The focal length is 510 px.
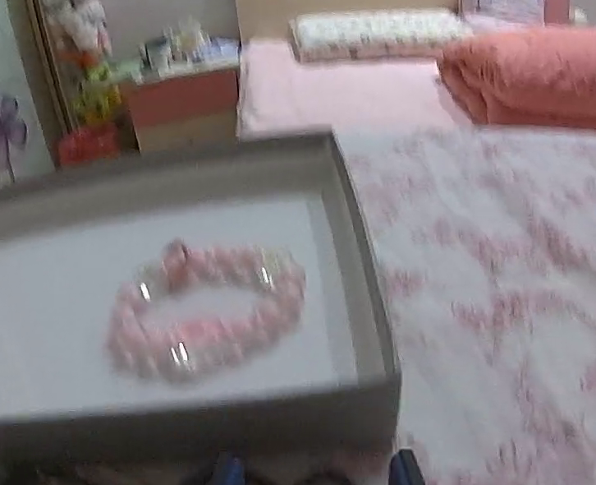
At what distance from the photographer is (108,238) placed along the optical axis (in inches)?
11.68

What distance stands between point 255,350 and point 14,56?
2.110 metres

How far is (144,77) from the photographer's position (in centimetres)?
187.2

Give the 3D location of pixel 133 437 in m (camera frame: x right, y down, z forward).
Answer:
(-0.055, 0.062, 0.151)

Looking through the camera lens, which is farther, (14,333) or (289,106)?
(289,106)

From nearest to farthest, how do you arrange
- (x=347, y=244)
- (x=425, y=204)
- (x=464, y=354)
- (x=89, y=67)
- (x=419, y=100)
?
(x=464, y=354), (x=347, y=244), (x=425, y=204), (x=419, y=100), (x=89, y=67)

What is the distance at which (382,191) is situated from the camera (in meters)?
0.315

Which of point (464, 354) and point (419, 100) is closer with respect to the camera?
point (464, 354)

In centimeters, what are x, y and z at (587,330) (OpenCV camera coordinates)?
(13.0, 3.5, 19.8)

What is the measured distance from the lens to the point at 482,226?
27.3cm

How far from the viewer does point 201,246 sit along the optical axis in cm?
27.7

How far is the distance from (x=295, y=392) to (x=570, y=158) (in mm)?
317

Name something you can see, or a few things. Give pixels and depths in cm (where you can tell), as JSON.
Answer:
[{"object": "grey tray", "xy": [89, 436], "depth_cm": 14.9}, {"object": "pink bead bracelet", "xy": [208, 323]}]

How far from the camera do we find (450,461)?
0.155 metres

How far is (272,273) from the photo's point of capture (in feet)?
0.785

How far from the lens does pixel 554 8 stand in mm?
1960

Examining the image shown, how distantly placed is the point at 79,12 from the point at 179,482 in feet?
6.987

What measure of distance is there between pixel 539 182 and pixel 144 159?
262 millimetres
